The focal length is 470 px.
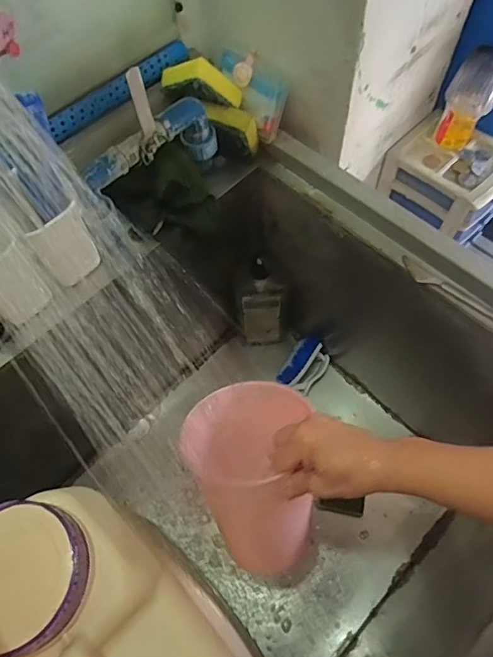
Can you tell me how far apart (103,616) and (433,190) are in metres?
0.704

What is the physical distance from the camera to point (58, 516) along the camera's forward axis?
0.417m

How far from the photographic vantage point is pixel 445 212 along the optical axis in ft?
2.428

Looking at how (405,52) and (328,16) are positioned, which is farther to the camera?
(405,52)

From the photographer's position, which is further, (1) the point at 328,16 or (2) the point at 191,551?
(2) the point at 191,551

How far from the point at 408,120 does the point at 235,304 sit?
40.1cm

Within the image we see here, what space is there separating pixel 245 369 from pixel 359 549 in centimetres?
46.6

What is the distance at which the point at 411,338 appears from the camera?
2.542 ft

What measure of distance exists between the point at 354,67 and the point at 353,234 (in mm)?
186

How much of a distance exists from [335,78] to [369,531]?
0.691 m

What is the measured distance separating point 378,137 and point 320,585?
2.315 ft

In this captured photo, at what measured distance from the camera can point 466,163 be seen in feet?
2.370

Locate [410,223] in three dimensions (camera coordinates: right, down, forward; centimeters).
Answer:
(19.3, -12.4, 55.7)

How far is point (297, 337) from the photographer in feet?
3.164

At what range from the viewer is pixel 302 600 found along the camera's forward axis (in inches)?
29.96

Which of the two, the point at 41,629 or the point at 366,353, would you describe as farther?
the point at 366,353

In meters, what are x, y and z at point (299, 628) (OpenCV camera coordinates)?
(0.084, 0.472, 0.743)

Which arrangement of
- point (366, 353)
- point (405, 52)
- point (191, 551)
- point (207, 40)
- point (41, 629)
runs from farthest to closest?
point (366, 353) > point (191, 551) > point (207, 40) > point (405, 52) > point (41, 629)

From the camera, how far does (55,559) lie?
400mm

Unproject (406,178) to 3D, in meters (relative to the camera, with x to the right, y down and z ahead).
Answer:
(0.258, -0.242, 0.759)

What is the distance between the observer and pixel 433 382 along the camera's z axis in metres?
0.791

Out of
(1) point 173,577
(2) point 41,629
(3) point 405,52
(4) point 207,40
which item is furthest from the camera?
(4) point 207,40

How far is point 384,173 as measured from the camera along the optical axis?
2.535 feet
